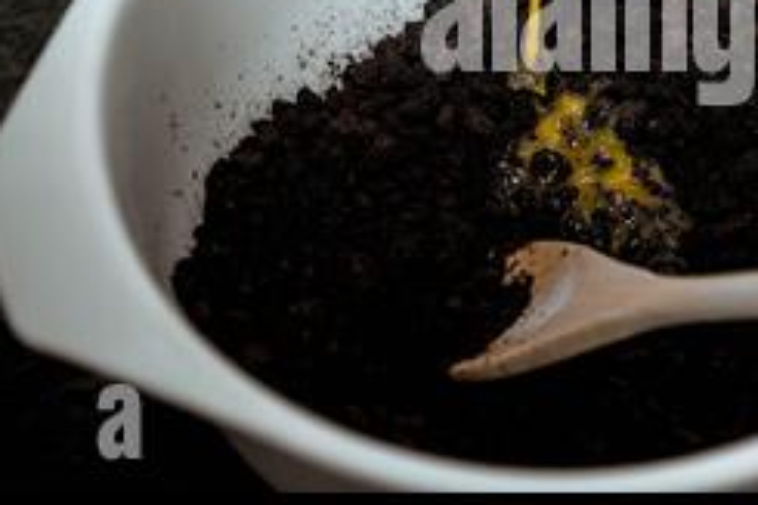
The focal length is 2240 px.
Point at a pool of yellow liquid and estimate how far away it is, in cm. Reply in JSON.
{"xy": [589, 156], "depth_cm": 64.1}
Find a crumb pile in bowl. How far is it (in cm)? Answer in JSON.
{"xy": [465, 187], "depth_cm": 62.4}
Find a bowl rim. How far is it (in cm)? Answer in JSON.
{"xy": [351, 450], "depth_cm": 48.8}
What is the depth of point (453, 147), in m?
0.633
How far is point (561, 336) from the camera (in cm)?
56.4
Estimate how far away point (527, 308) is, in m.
0.591
